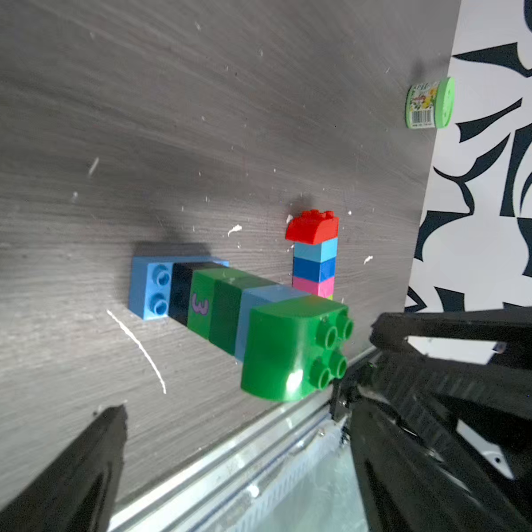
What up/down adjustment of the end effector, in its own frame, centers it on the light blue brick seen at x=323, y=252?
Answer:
It's 3.6 centimeters down in the gripper's frame.
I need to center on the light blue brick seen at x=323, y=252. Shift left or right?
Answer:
I'd say right.
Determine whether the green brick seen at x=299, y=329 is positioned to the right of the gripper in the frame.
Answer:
Yes
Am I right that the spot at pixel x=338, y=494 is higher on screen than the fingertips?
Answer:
No.
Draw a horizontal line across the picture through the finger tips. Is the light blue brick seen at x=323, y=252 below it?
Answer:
No.
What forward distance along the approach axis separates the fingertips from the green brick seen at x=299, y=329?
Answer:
Estimated 2.5 centimeters.
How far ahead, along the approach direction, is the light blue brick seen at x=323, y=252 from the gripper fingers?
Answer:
Close to 19.1 centimeters.
